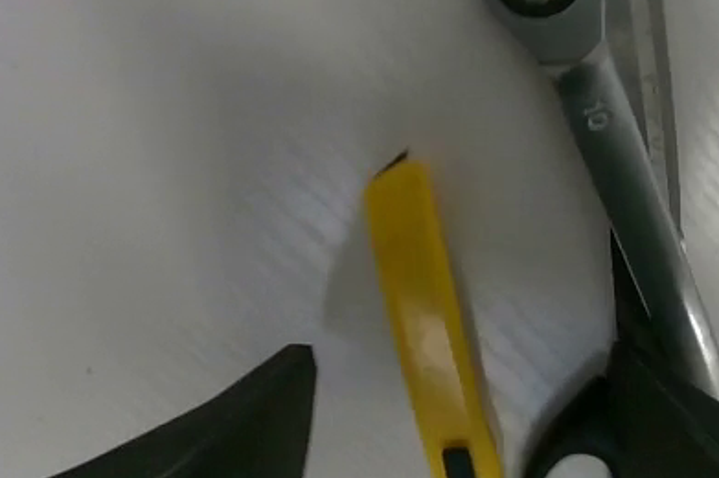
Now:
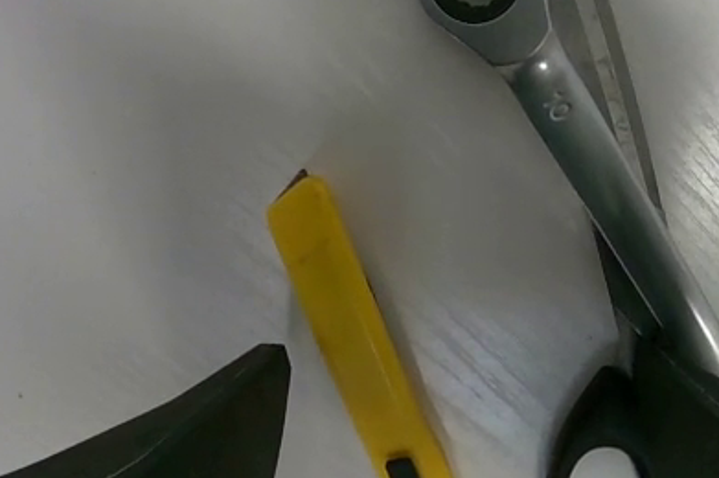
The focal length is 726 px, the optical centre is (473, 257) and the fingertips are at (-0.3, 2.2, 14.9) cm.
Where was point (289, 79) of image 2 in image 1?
[345, 70]
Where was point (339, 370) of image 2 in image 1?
[403, 357]
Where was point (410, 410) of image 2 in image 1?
[472, 401]
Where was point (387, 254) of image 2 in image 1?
[456, 239]
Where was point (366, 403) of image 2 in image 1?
[430, 390]
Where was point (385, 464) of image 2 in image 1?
[441, 453]
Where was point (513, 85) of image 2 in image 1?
[559, 87]
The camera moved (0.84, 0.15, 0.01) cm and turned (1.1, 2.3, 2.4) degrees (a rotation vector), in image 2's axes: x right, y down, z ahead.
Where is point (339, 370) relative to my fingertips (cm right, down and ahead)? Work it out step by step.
Match in image 1: (403, 357)
Lens distortion: small
Corrected for the turn = (403, 357) rotated by (-1.1, -2.3, -2.4) degrees = (378, 375)
Disparity in x = 378 - 339 = 39 px
Pixels from centre = 378 - 473 = -95 px
Depth = (focal length * move right - pixels from centre * move ahead) / disparity = (726 * 0.84 - (-95) * 0.01) / 39 = (609.84 - (-0.95)) / 39 = 610.79 / 39 = 15.7 cm
Right of the camera = (x - centre x) * depth / focal length = (339 - 473) * 15.7 / 726 = -2.9 cm
Down from the camera = (y - centre y) * depth / focal length = (370 - 257) * 15.7 / 726 = 2.4 cm
From the fingertips = (right, down, depth) - fingertips = (-2.9, 2.4, 15.7) - (-0.3, 2.2, 14.9) = (-2.6, 0.2, 0.8) cm
If I closed now, would that point be between the fingertips? maybe
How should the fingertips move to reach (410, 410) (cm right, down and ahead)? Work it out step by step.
Match in image 1: (472, 401)
Lens distortion: small
Corrected for the turn = (472, 401) rotated by (-1.1, -2.3, -2.4) degrees = (449, 416)
Disparity in x = 449 - 410 = 39 px
Pixels from centre = 449 - 473 = -24 px
Depth = (focal length * move right - pixels from centre * move ahead) / disparity = (726 * 0.84 - (-24) * 0.01) / 39 = (609.84 - (-0.24)) / 39 = 610.08 / 39 = 15.6 cm
Right of the camera = (x - centre x) * depth / focal length = (410 - 473) * 15.6 / 726 = -1.4 cm
Down from the camera = (y - centre y) * depth / focal length = (410 - 257) * 15.6 / 726 = 3.3 cm
From the fingertips = (right, down, depth) - fingertips = (-1.4, 3.3, 15.6) - (-0.3, 2.2, 14.9) = (-1.1, 1.1, 0.7) cm
If I closed now, would that point be between the fingertips? maybe
